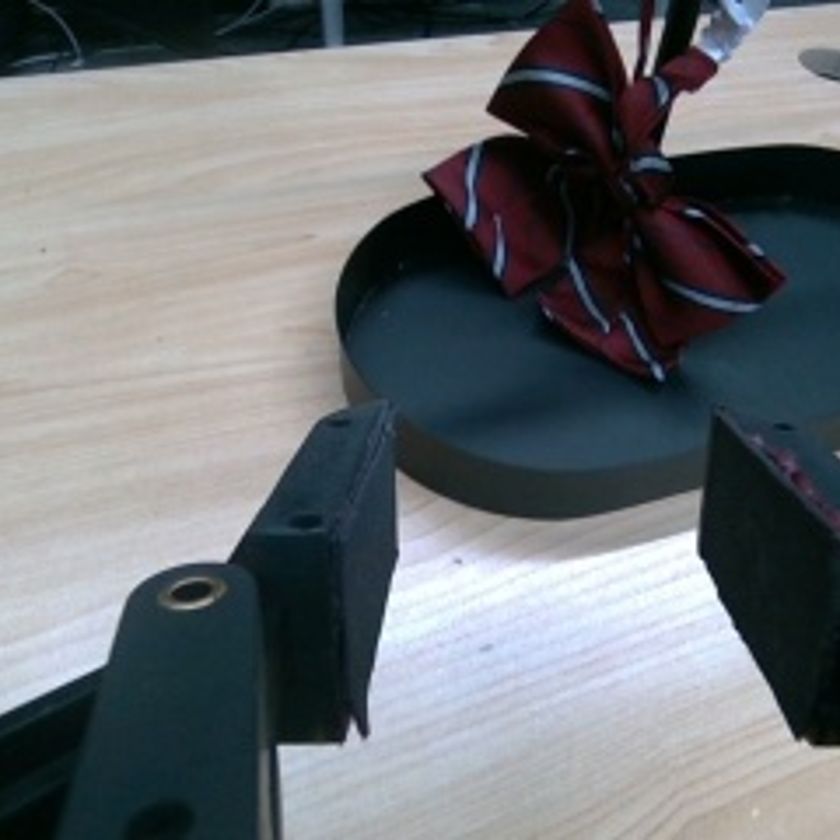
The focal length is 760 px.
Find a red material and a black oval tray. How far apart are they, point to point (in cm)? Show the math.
Red material: pixel (642, 267), depth ≈ 29.6 cm
Black oval tray: pixel (537, 435), depth ≈ 27.9 cm
Difference across the image ≈ 7.8 cm
Depth difference = 29.6 − 27.9 = 1.7 cm
Total distance = √(difference across the image² + depth difference²) = √(7.8² + 1.7²) = 8.0 cm
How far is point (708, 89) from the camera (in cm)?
46.9
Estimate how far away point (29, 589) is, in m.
0.230
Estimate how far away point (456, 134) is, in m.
0.410
